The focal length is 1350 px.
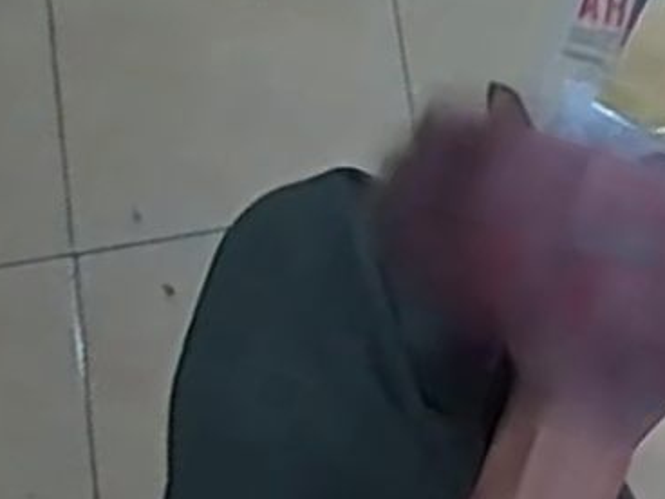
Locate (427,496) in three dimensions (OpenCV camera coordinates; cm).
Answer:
(3.7, 9.8, 53.3)

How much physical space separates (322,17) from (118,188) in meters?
0.23

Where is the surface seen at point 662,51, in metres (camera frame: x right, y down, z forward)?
(0.123, -0.074, 0.499)

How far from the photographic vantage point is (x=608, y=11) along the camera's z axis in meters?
0.51

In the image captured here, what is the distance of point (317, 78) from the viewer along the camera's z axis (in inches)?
46.73

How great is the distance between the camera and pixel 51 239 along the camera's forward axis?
113.9cm

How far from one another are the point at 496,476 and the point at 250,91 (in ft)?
2.38

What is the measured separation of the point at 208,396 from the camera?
602mm

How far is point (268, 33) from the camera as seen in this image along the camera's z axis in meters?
1.20

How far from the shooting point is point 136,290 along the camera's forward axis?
112.9cm

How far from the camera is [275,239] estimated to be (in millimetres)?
604

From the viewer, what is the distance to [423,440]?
54.2cm

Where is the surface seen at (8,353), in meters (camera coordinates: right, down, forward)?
(-0.254, 0.084, 1.114)

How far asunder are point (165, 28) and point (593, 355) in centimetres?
81.8

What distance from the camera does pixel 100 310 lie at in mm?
1126
